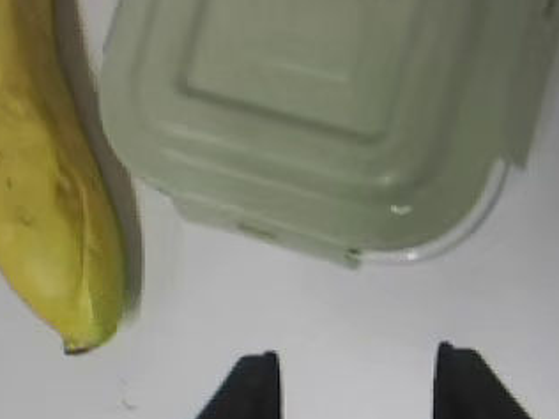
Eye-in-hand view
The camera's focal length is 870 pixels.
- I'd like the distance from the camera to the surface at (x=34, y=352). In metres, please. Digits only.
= 0.288
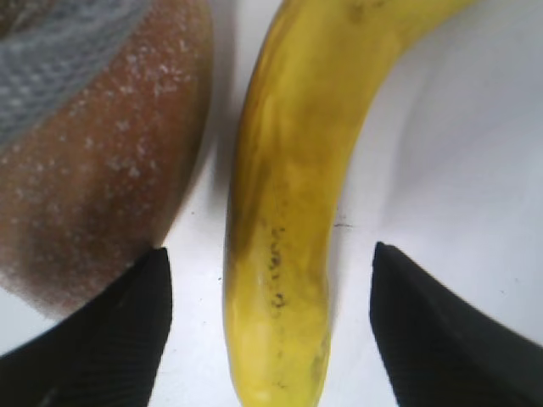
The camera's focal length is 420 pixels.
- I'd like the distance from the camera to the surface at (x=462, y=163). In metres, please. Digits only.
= 0.138
